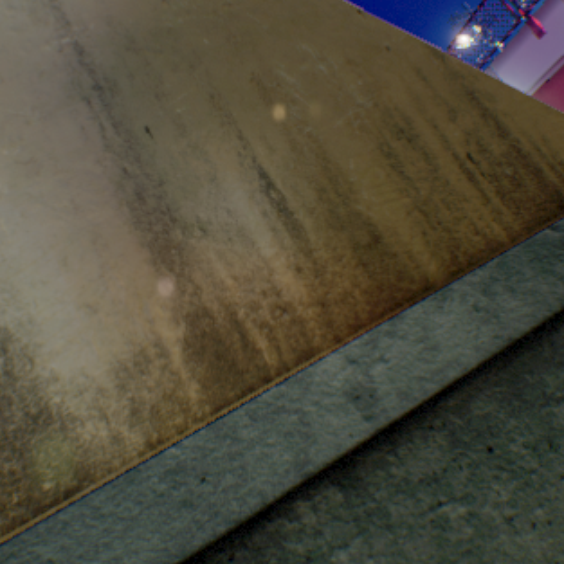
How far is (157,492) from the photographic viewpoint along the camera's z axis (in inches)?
45.2

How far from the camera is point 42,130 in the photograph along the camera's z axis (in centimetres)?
141

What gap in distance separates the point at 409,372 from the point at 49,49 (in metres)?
1.26

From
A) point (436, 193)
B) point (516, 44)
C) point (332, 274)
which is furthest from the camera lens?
point (516, 44)

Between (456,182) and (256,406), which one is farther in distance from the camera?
(456,182)

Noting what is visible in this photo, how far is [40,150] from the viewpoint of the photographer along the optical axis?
1.40 metres

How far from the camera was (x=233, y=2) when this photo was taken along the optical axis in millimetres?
1695

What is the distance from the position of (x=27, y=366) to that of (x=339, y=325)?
72 centimetres

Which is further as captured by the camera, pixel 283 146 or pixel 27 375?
pixel 283 146

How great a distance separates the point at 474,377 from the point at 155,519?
79cm

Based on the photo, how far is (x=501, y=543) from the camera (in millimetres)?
1367

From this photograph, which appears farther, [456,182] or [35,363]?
[456,182]

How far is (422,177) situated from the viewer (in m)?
1.66

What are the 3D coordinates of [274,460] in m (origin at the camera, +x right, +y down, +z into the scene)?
(-0.02, 0.34, 1.22)

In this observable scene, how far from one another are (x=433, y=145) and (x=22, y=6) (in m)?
1.27

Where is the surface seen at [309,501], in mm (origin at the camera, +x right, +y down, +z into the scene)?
(48, 438, 1289)

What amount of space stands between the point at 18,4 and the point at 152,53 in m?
0.41

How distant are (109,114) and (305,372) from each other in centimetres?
84

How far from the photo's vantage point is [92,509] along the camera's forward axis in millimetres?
1111

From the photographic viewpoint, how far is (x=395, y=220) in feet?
5.22

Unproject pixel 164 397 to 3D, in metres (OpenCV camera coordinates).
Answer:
(-0.26, 0.24, 1.31)

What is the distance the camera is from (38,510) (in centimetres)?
119

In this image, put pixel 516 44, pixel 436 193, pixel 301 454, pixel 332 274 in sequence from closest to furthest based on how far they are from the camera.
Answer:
pixel 301 454
pixel 332 274
pixel 436 193
pixel 516 44
